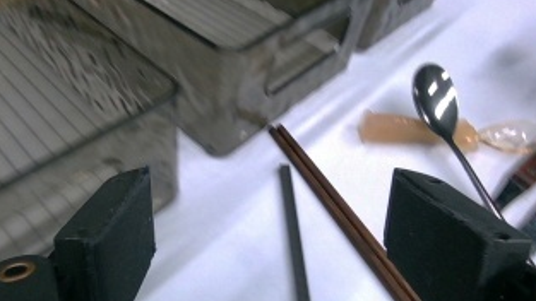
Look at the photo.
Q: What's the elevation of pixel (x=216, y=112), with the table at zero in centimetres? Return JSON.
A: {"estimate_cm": 3.8}
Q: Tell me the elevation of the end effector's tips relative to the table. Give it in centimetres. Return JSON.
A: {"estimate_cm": 8.5}
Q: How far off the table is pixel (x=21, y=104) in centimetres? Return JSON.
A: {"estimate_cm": 0.0}
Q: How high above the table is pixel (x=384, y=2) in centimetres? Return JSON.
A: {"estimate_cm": 4.4}
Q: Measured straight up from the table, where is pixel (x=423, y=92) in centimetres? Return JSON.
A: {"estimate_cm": 3.4}
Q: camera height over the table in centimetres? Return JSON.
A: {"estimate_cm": 17.8}
